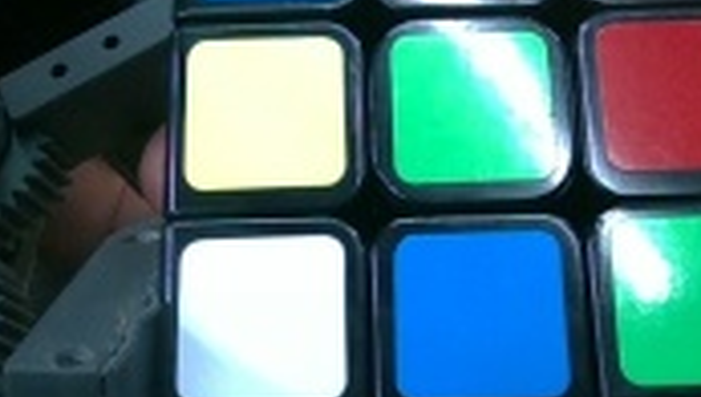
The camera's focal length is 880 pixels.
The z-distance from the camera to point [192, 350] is 7.7 centimetres.
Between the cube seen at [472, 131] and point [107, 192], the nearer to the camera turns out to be the cube seen at [472, 131].
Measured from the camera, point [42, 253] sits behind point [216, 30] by 8.0 centimetres.
